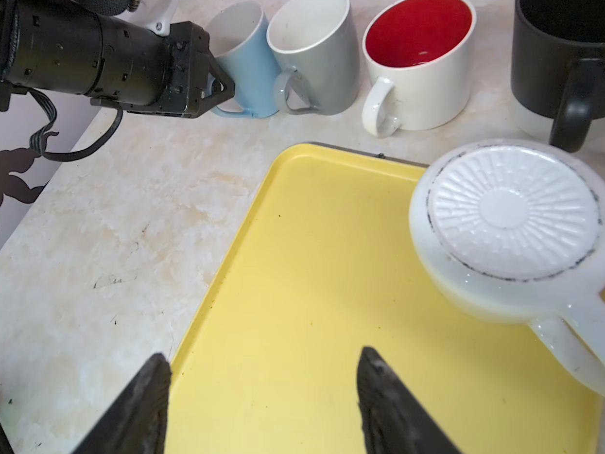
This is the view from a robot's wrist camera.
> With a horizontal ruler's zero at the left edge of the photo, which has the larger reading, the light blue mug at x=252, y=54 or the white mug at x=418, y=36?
the white mug
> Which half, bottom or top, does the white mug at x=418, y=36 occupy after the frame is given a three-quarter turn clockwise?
top
